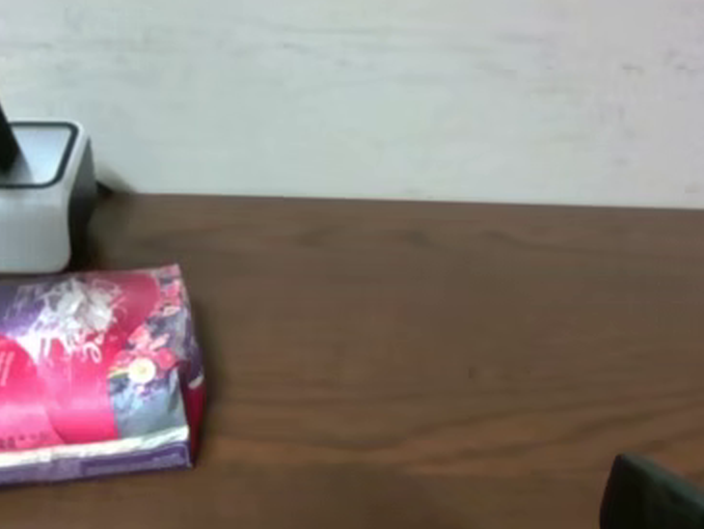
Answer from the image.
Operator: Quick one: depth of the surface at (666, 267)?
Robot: I'd say 539 millimeters.
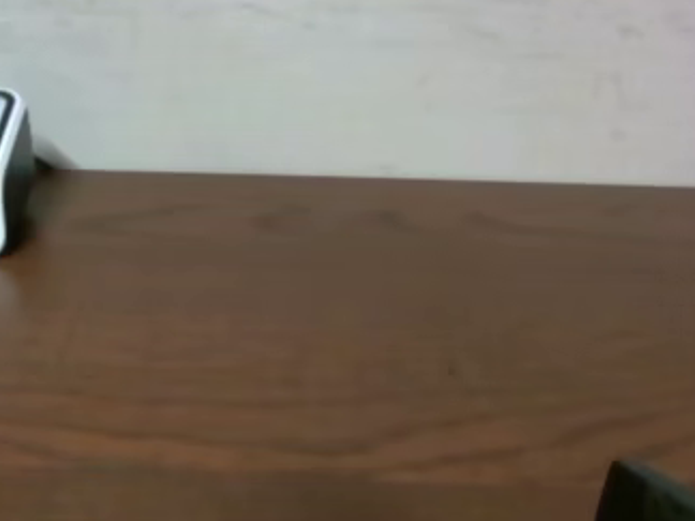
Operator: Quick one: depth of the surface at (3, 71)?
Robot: I'd say 533 millimeters.
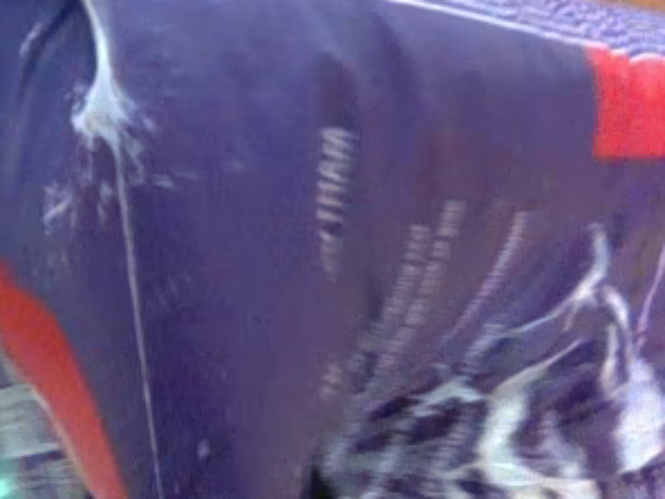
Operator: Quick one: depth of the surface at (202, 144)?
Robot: I'd say 67 millimeters.
